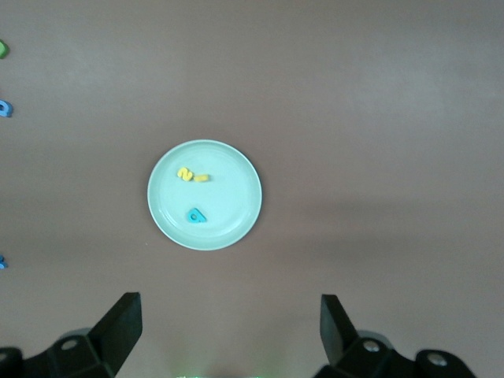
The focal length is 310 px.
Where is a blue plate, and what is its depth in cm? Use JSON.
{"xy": [223, 205], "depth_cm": 56.0}
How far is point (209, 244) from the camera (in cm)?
55.9
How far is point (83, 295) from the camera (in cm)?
58.6
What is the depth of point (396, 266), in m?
0.614
